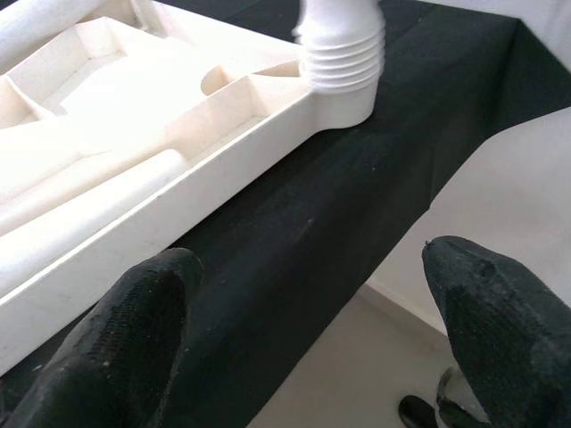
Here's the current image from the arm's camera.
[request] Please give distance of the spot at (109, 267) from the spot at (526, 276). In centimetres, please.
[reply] 17.7 cm.
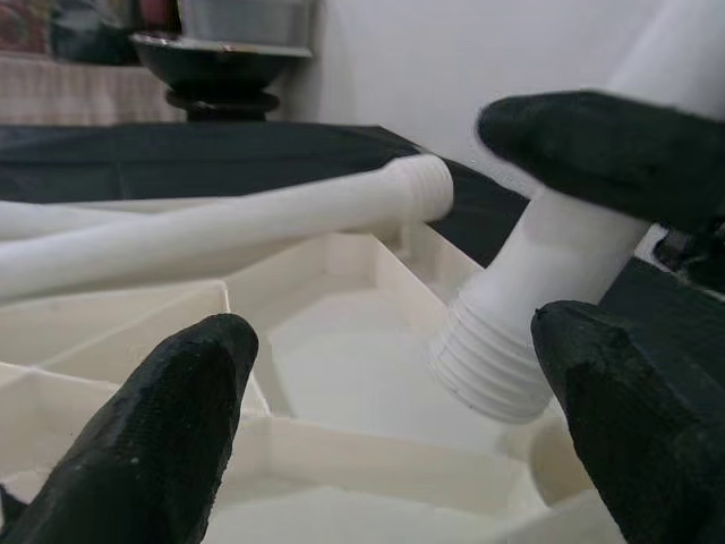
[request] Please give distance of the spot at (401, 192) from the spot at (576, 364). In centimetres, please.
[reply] 24.8 cm.
